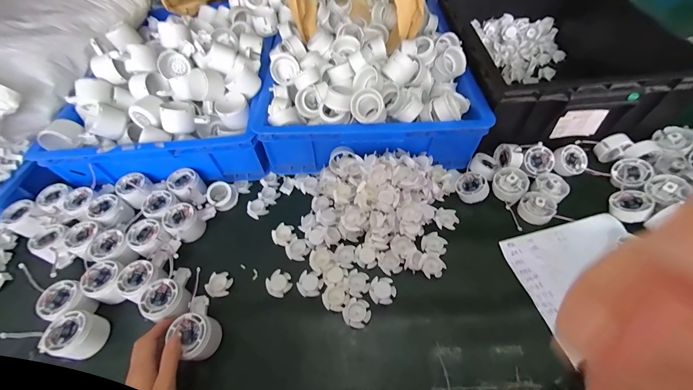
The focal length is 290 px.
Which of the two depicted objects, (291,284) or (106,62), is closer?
(291,284)

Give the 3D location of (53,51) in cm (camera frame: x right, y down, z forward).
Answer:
(-59.4, -28.9, 59.1)

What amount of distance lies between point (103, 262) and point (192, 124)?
0.275m

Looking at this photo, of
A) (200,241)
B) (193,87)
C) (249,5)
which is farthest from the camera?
(249,5)

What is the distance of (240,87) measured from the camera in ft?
1.822

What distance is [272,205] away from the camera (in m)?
0.570

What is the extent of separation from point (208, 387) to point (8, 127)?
587 millimetres

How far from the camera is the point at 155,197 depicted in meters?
0.536

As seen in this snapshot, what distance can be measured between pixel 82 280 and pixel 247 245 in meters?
0.244

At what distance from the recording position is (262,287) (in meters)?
0.494

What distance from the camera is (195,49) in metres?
0.596

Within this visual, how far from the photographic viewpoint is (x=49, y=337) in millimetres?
407

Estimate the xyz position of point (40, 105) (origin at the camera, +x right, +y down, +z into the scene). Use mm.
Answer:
(-611, -178, 583)

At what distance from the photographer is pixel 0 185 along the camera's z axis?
52.5 cm

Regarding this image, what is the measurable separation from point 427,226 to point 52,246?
0.643 m

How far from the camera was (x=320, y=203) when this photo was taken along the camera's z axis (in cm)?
55.8

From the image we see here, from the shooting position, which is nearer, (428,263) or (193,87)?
(428,263)

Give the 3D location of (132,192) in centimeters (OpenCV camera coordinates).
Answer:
(-40.8, -0.5, 55.7)

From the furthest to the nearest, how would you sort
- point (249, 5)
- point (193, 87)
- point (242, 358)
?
point (249, 5), point (193, 87), point (242, 358)

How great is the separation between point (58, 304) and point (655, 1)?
66.36 inches

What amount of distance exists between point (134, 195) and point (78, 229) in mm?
98

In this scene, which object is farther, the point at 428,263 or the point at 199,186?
the point at 199,186

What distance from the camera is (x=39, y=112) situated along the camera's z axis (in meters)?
0.565
